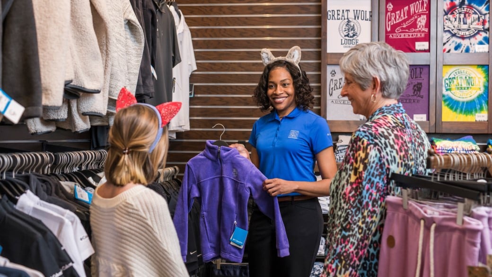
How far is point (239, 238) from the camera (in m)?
2.859
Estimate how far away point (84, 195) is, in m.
2.414
